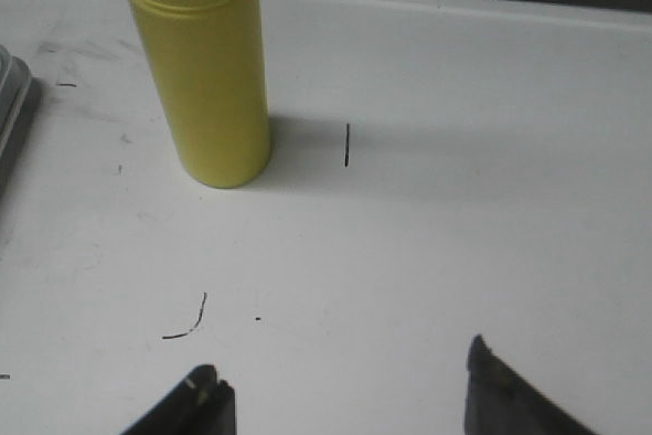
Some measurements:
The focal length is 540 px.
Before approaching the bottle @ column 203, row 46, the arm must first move 6.9 cm left and 7.1 cm up.
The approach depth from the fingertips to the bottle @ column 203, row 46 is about 18.3 cm.
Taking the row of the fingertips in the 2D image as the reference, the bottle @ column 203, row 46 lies above it.
